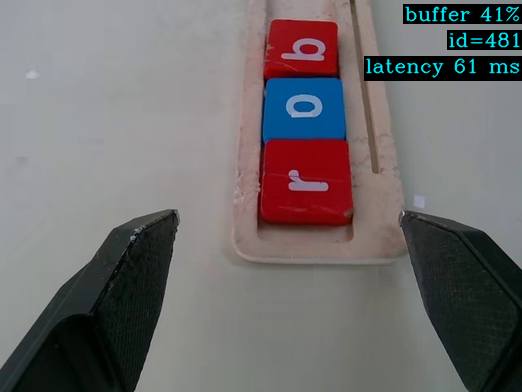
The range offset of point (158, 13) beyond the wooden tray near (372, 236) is 64 mm.
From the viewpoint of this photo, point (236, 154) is 133 mm away.
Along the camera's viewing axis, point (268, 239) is 115 mm out.
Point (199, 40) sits 165 mm from the camera.
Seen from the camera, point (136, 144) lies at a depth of 138 mm.
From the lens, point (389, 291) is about 106 mm away.
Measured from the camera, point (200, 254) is 115 mm away.
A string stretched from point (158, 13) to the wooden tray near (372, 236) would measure 163 mm.
